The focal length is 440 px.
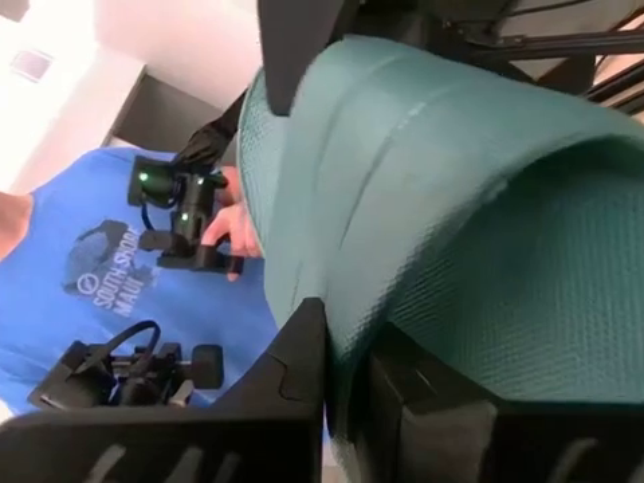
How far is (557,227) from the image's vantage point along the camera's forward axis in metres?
0.121

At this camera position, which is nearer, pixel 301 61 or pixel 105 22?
pixel 301 61

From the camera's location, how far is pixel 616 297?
116 mm

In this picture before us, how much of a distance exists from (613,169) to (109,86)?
3885mm

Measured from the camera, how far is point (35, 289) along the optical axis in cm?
74.7

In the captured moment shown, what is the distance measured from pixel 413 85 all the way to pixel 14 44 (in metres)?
4.148

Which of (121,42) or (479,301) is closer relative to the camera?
(479,301)

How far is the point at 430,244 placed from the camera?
0.077 meters

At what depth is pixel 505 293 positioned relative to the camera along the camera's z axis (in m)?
0.131

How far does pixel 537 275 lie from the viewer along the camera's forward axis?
12.6 cm

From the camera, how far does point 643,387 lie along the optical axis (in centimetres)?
11.5

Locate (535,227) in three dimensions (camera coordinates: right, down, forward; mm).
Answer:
(59, -4, 124)

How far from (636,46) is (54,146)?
11.558 ft

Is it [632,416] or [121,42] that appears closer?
[632,416]

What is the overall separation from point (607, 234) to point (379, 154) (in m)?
0.066

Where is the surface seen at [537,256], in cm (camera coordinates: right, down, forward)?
(6.0, 0.4, 12.6)

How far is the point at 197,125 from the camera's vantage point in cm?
375.6
